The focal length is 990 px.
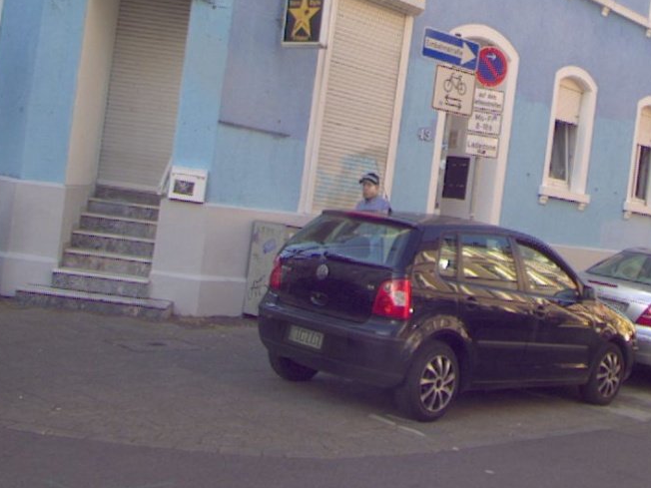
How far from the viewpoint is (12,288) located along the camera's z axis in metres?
10.8

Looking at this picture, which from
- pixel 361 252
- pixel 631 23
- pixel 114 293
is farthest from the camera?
pixel 631 23

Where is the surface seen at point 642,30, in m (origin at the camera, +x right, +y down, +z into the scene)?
(5.60, -3.62, 16.75)

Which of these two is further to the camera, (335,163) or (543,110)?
(543,110)

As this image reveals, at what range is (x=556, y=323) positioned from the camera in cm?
804

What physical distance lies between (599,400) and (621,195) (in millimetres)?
8823

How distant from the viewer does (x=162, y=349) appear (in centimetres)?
923

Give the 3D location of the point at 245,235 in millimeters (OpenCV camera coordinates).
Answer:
(-855, -100, 11096)

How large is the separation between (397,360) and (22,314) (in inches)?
189

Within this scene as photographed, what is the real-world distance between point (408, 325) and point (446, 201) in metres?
8.24

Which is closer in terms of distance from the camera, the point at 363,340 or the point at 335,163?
the point at 363,340

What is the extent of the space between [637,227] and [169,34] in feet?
31.1

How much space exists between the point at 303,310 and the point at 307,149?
14.9 feet

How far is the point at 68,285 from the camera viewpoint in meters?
10.7

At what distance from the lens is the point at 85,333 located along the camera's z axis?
950 centimetres

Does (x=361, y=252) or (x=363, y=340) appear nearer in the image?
(x=363, y=340)

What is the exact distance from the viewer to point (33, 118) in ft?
35.3

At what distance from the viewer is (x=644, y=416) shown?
8.91m

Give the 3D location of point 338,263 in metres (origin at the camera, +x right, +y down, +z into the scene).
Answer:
(0.12, 0.14, 7.24)

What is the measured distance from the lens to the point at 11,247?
35.5ft

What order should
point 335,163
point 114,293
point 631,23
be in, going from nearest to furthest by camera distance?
point 114,293
point 335,163
point 631,23

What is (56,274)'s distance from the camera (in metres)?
10.7

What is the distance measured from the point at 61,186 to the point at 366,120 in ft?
12.2
